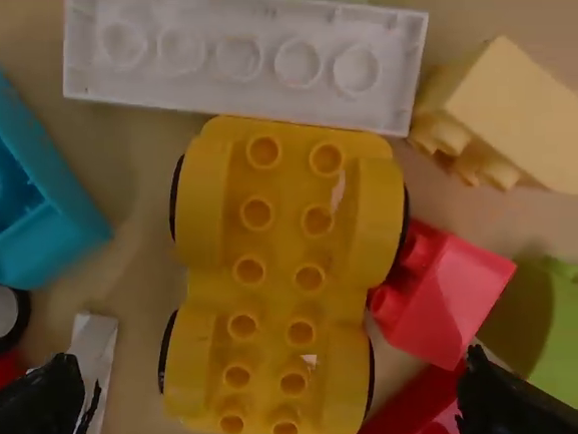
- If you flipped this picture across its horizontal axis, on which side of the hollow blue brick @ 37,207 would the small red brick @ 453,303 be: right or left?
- right
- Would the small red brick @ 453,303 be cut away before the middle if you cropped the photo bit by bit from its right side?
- yes
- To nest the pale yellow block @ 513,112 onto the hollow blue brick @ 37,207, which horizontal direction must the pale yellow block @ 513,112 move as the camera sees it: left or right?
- left
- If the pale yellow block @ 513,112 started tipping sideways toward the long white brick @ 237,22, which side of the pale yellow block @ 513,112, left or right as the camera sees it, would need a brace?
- left
